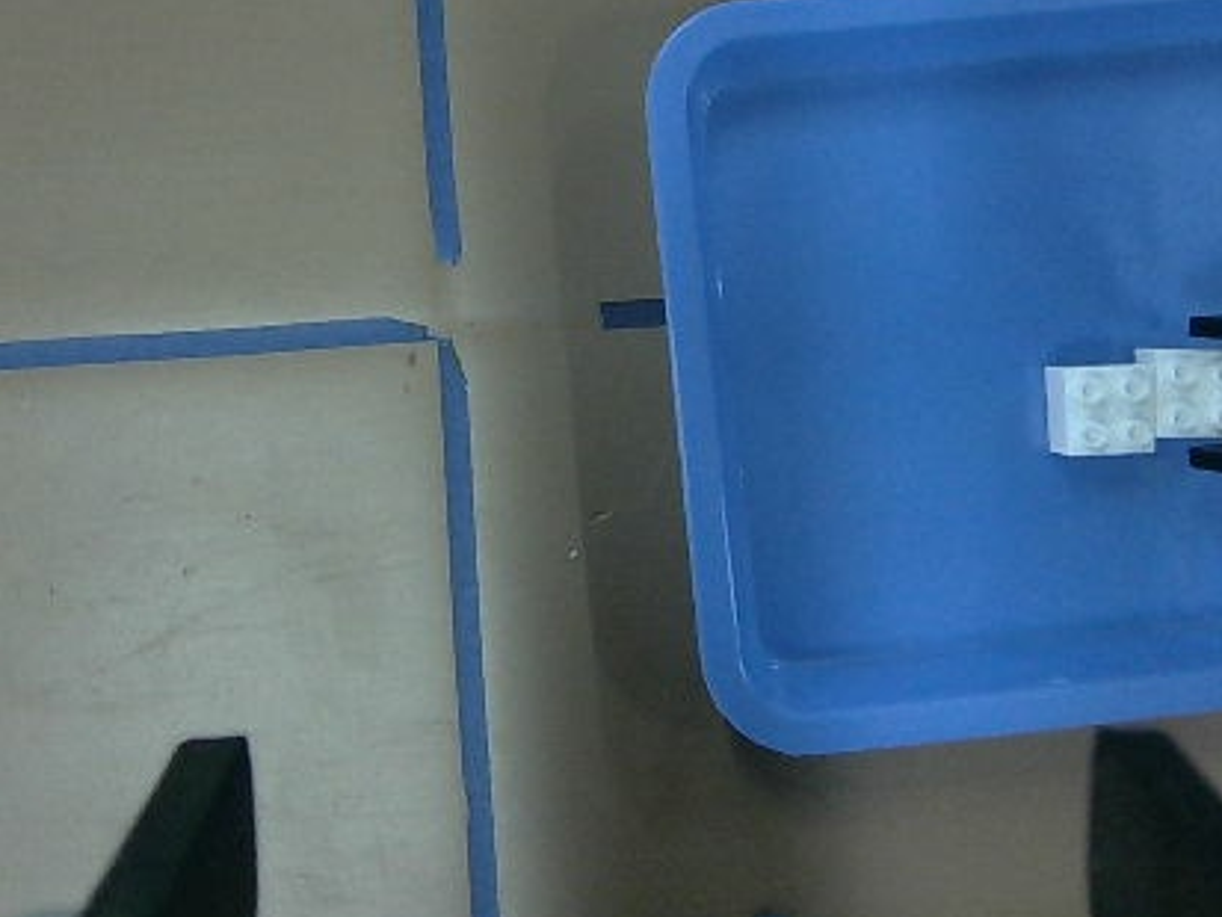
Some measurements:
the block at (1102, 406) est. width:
1.5 inches
